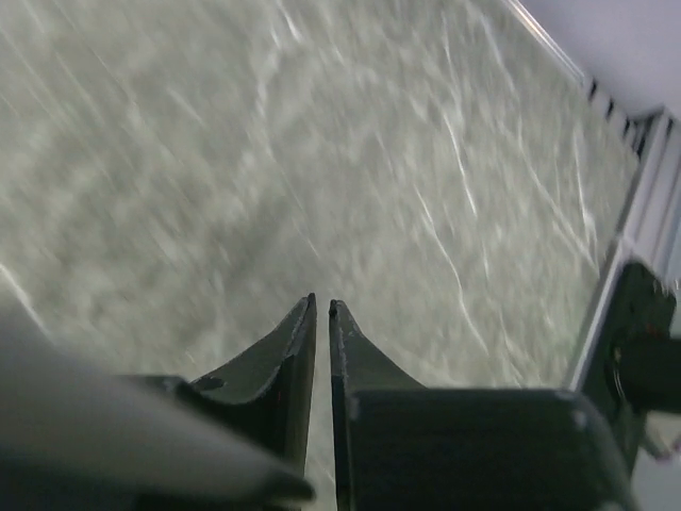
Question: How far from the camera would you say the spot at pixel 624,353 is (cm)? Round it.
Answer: Around 34 cm.

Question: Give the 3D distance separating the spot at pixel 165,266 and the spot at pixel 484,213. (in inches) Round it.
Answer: Somewhere around 9 in.

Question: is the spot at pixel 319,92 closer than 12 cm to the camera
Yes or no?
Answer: No.

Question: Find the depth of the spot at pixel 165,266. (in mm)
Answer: 225 mm.

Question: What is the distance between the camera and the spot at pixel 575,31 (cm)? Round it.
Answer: That's 42 cm.

